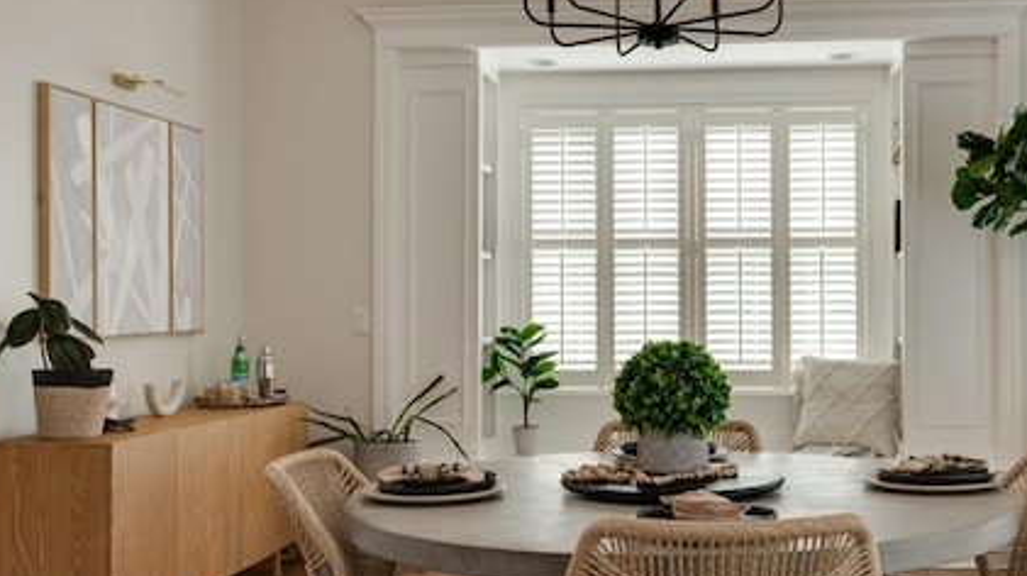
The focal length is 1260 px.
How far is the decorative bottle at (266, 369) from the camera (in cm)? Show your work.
Opposite edges: (265, 345), (265, 399)
True span ≈ 22.4 cm
Span in the image = 399 - 345 = 54 px
Depth = focal length · true span / span in the image = 1260 · 22.4 / 54 = 522.7 cm
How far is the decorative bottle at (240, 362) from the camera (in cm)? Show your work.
Opposite edges: (240, 336), (240, 383)
True span ≈ 19.6 cm
Span in the image = 383 - 336 = 47 px
Depth = focal length · true span / span in the image = 1260 · 19.6 / 47 = 525.4 cm
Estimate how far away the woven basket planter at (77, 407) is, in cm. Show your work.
Opposite edges: (33, 400), (109, 400)
True span ≈ 22.8 cm
Span in the image = 109 - 33 = 76 px
Depth = focal length · true span / span in the image = 1260 · 22.8 / 76 = 378.0 cm
